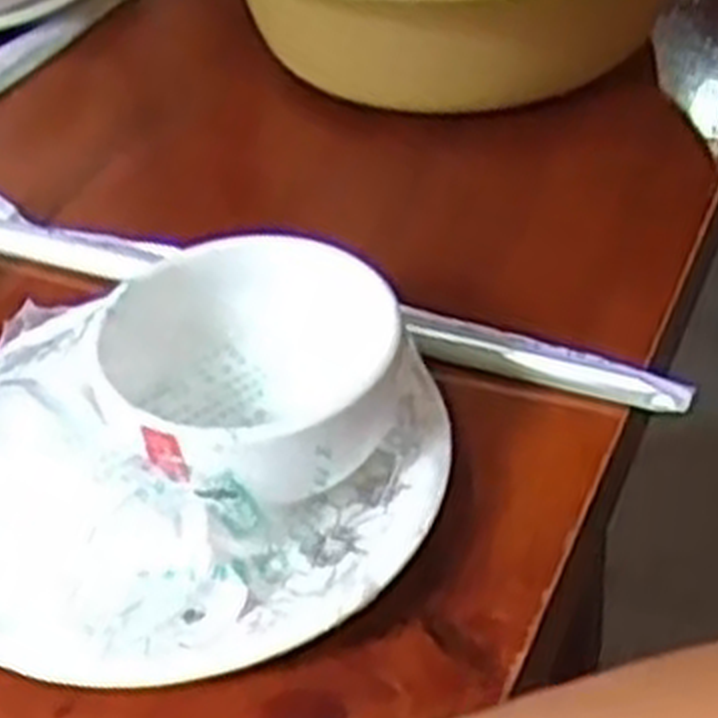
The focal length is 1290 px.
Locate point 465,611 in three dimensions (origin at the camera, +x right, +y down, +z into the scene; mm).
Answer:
(30, 72, 369)

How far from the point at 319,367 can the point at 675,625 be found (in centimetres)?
97.6

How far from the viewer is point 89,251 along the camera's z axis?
496 millimetres

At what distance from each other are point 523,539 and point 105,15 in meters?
0.383

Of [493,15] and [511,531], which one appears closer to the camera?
[511,531]

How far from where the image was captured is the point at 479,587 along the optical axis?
374 mm

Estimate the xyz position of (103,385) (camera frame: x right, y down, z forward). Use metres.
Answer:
(-0.073, 0.007, 0.371)

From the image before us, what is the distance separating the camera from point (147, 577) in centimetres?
34.2

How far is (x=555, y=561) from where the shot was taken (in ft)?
1.252

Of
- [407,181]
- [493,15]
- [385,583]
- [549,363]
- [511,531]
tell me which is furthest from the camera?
[407,181]

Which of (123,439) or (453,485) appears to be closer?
(123,439)

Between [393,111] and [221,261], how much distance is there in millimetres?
176

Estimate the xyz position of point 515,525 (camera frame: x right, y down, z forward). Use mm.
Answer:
(47, 50, 391)

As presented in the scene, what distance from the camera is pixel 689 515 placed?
129.6 cm

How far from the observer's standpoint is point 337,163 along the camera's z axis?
0.550 metres

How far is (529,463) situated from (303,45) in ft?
0.775

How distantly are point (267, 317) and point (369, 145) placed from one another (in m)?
0.180

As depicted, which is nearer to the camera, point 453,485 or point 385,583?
point 385,583

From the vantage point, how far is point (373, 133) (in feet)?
1.807

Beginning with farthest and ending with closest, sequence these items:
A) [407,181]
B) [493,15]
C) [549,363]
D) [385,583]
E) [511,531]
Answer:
[407,181] → [493,15] → [549,363] → [511,531] → [385,583]

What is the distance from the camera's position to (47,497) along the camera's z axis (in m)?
0.355

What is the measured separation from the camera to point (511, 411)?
0.439 metres

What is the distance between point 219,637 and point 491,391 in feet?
0.453
